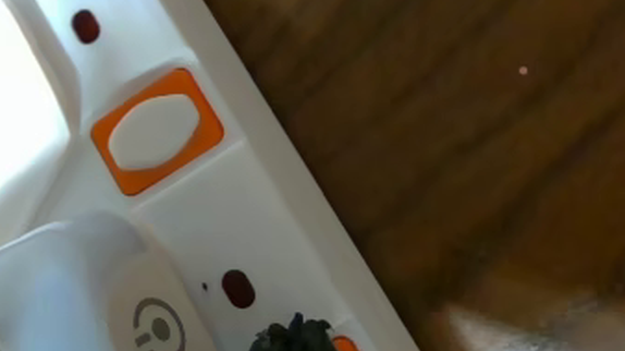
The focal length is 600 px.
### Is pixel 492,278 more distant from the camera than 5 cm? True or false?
true

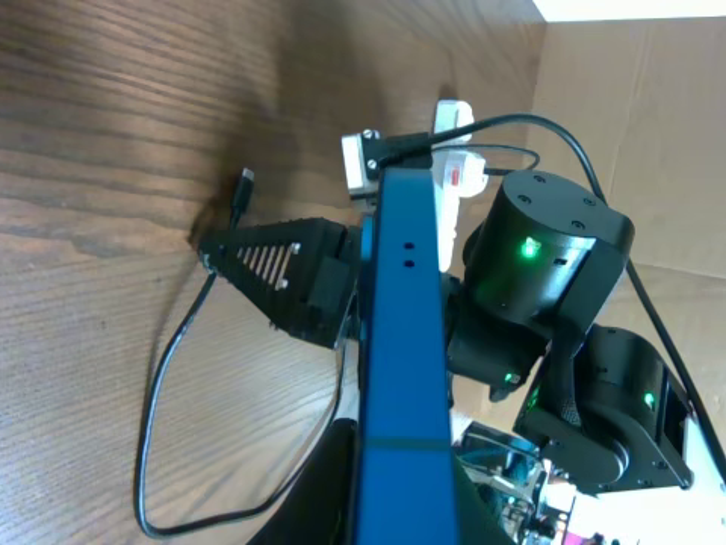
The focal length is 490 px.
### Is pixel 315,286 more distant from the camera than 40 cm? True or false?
false

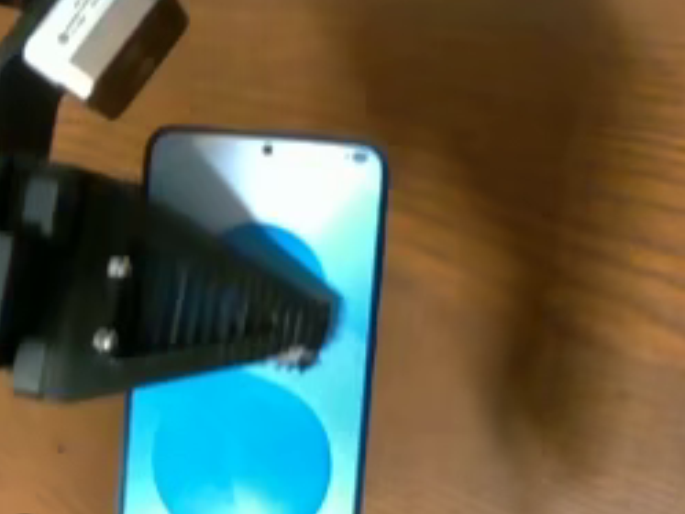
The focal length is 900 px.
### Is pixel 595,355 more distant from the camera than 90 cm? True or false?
false

